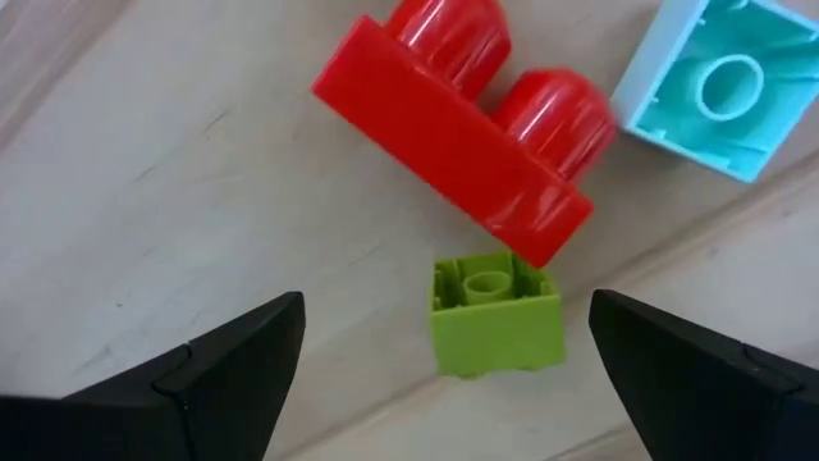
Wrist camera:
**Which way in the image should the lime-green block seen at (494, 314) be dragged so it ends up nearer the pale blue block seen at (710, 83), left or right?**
right

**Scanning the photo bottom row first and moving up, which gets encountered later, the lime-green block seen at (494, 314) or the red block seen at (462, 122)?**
the red block

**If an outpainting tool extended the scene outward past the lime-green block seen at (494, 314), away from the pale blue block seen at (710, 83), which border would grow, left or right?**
left

